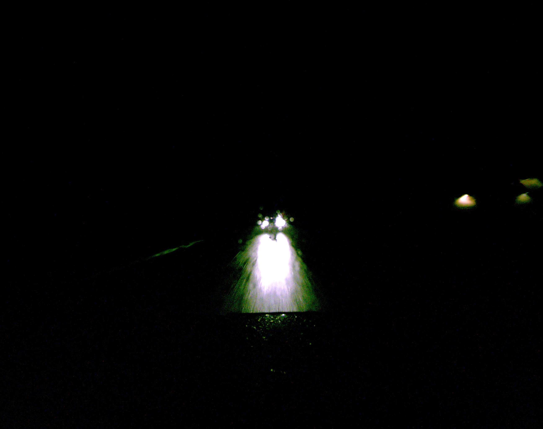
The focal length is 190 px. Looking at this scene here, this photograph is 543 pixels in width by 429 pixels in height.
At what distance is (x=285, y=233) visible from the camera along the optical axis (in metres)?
17.0

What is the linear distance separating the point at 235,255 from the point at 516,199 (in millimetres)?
73701

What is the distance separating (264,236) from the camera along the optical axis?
50.2 feet

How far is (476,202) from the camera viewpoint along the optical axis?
156 ft

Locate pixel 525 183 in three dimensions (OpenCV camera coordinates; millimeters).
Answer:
(85290, -11122, 64385)

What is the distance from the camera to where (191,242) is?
11951mm

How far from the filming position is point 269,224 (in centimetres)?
1866

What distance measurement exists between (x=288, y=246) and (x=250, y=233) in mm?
8941

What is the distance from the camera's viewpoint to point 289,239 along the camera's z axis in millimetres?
12768

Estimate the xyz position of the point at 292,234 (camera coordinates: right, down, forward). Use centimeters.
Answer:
(167, 149, 1624)

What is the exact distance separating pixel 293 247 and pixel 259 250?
1811 mm

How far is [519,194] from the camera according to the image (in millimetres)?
47356

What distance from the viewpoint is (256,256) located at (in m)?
7.90

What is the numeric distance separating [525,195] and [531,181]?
28.4m

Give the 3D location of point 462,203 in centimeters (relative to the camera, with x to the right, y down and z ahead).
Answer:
(4754, -334, 4772)

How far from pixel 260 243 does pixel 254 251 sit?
2363mm

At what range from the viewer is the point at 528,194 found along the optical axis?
47294 millimetres
